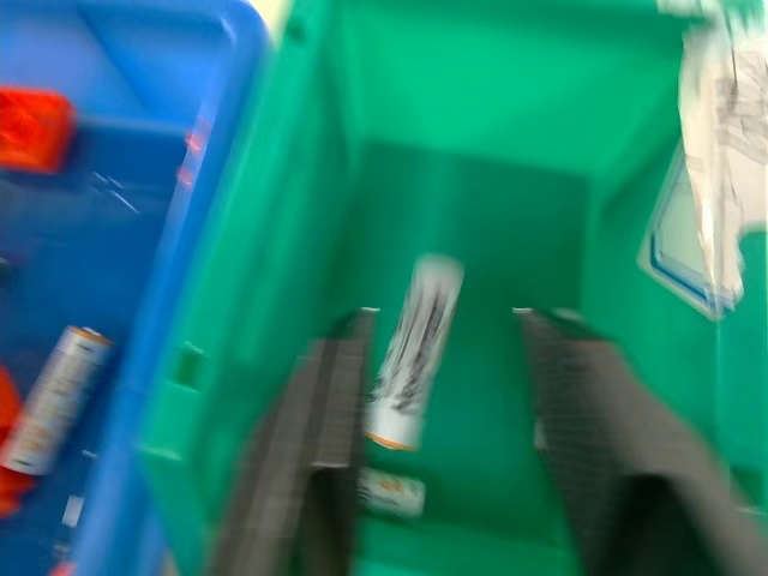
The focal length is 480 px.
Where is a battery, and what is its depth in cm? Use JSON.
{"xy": [415, 348], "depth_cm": 18.7}
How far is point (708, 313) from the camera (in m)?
0.12
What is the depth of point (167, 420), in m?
0.10
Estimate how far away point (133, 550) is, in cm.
12.1
